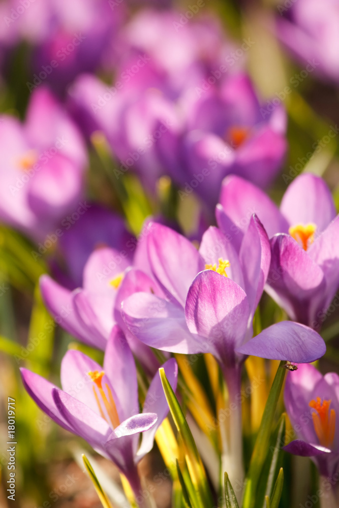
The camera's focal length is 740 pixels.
The distance of the magenta petal located at (158, 403) from the purple crocus flower located at (215, 311) is about 1.4 inches.
Along the camera's viewing axis, the purple crocus flower located at (215, 311) is 8.7 inches out.
The magenta petal located at (158, 403) lies at roughly 9.1 inches from the camera.
Of the orange stigma located at (104, 399) and the point at (208, 185), the shallower in depth is the orange stigma located at (104, 399).
